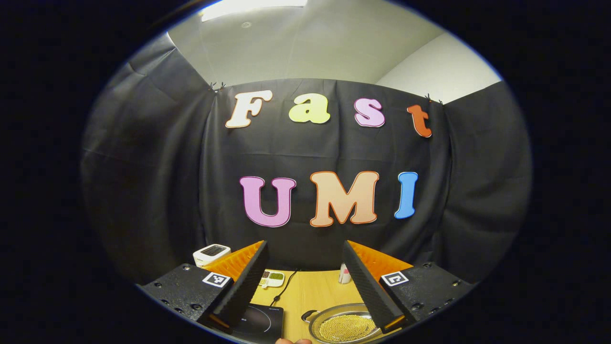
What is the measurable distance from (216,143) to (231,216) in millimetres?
488

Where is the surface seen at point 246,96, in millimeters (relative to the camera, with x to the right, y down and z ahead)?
(-370, -541, 779)

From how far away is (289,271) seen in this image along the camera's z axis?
2.243 ft

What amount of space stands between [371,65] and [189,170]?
2.48m

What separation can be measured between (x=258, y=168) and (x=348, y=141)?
48.7cm

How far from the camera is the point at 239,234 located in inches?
29.77

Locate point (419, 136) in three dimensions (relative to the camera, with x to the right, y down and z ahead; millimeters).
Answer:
(658, -246, 688)

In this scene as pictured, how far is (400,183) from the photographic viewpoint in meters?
0.71

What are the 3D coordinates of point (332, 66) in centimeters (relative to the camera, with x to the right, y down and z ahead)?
(36.6, -169.8, 160.9)

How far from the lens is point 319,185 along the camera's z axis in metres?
0.73

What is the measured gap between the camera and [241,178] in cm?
76.0

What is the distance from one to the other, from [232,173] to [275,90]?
0.60 m

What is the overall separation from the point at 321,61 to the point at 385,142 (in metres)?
1.71

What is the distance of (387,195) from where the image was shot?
0.71 meters

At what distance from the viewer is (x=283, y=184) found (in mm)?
741

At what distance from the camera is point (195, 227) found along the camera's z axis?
694 mm

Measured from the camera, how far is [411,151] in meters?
0.69

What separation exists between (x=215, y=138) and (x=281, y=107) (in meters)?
0.44

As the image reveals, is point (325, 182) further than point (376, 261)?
Yes

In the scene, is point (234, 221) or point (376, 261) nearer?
point (376, 261)

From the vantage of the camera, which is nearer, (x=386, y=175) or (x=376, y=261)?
(x=376, y=261)
